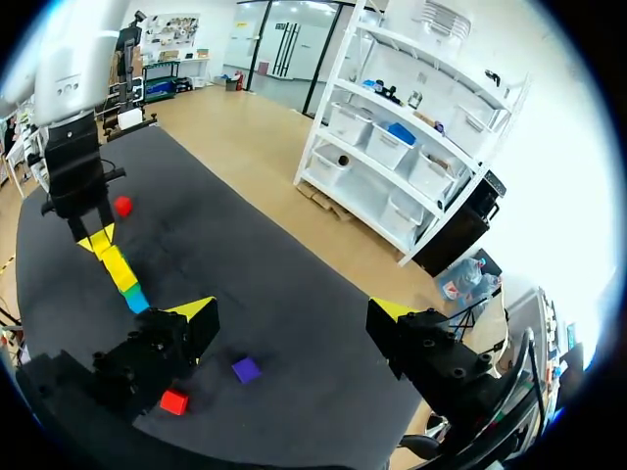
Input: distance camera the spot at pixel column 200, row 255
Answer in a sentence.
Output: It's 0.348 metres away.
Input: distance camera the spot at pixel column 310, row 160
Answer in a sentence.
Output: It's 1.648 metres away.
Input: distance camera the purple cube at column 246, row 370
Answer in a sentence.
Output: It's 0.221 metres away.
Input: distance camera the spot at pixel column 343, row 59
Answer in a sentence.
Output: It's 0.982 metres away.
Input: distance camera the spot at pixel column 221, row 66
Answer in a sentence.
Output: It's 2.931 metres away.
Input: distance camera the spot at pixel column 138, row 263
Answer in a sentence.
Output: It's 0.291 metres away.
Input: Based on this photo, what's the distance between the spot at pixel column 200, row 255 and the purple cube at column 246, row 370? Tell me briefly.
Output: About 0.220 metres.
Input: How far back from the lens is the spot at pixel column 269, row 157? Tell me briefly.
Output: Close to 1.950 metres.
